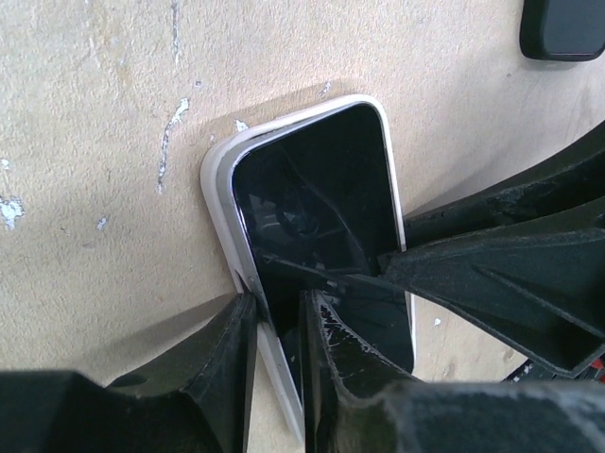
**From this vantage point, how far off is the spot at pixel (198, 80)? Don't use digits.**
twelve centimetres

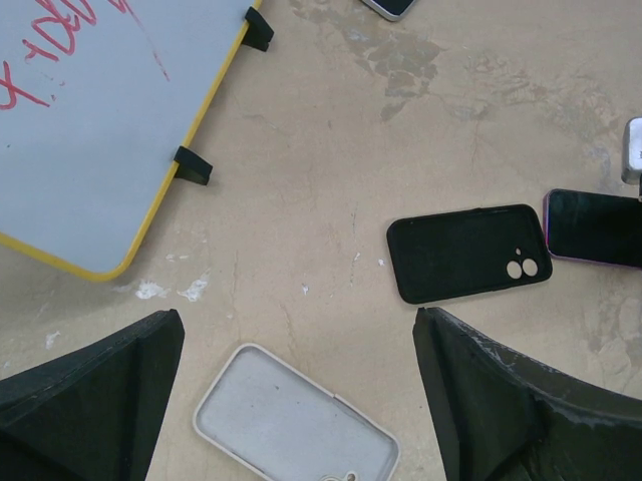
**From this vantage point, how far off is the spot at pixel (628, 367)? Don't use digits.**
thirty-nine centimetres

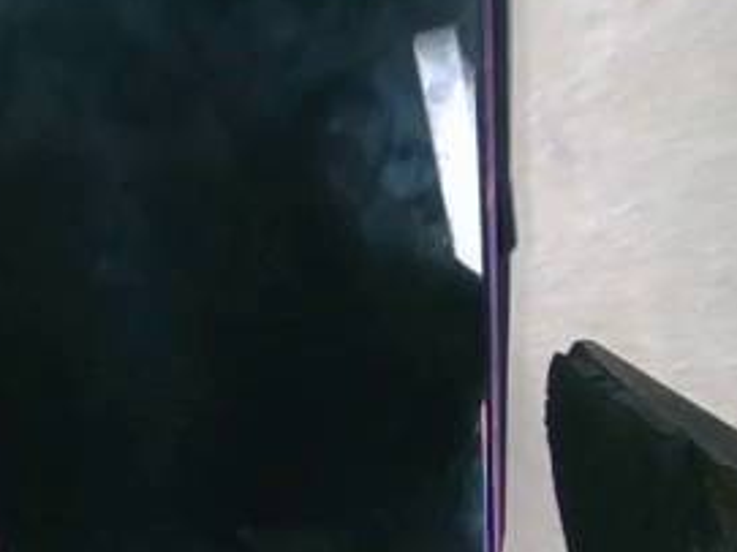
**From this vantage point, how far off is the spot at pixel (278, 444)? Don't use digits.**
sixteen centimetres

